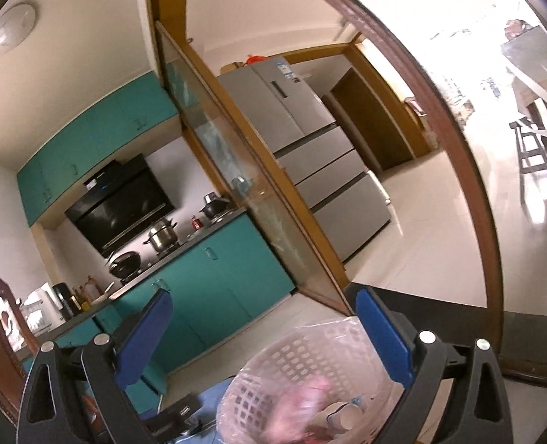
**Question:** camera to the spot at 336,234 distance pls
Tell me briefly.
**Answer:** It's about 1.69 meters away.

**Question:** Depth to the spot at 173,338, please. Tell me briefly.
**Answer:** The camera is 1.43 meters from the spot at 173,338.

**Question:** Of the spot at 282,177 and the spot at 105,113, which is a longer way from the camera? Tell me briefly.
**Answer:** The spot at 105,113 sits farther back.

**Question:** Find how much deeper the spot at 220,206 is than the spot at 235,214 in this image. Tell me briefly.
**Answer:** 0.27 meters behind.

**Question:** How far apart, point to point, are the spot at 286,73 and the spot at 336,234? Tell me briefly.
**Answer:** They're about 1.44 meters apart.

